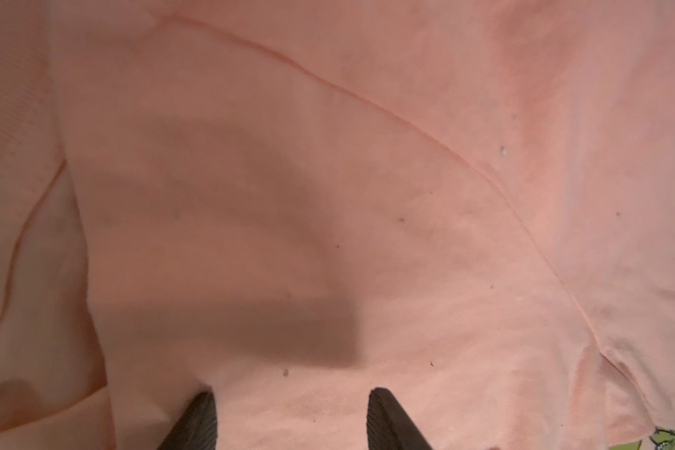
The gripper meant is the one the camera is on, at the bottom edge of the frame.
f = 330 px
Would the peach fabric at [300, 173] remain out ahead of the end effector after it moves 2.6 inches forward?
no
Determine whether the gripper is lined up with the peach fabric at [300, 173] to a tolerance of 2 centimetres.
no
